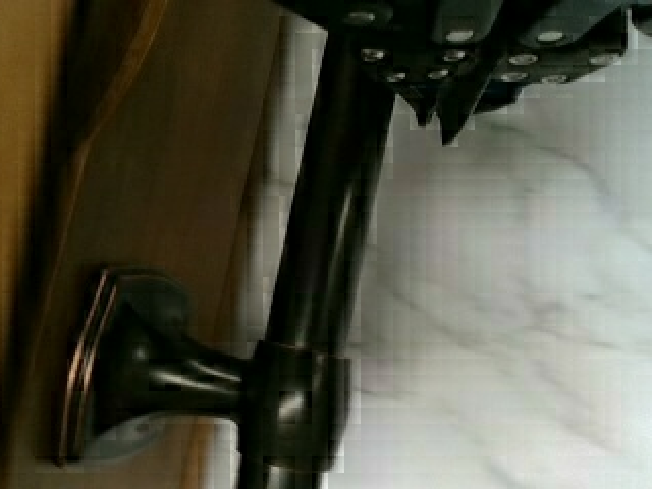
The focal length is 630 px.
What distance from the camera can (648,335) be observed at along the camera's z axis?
21.7cm

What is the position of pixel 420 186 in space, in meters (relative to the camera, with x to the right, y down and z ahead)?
(0.036, -0.022, 0.242)

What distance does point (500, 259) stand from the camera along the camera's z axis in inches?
9.10

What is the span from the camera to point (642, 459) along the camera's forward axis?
21.0cm

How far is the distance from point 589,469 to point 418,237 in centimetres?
9.7

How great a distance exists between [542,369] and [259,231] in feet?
0.38

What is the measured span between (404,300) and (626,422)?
8.4cm

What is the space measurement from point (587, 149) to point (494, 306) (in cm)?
6.7

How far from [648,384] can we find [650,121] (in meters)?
0.09

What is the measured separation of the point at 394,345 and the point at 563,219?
7.6cm

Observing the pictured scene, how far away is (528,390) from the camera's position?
221 mm

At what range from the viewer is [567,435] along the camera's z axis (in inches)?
8.48

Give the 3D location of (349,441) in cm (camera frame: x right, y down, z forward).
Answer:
(0.8, 7.2, 23.0)

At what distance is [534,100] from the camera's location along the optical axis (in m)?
0.24

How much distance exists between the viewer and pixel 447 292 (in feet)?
0.76

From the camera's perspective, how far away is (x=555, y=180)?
0.23 meters

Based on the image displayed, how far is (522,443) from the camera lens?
0.22 m

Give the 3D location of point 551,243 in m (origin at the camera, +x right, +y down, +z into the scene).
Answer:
(0.081, 0.000, 0.229)
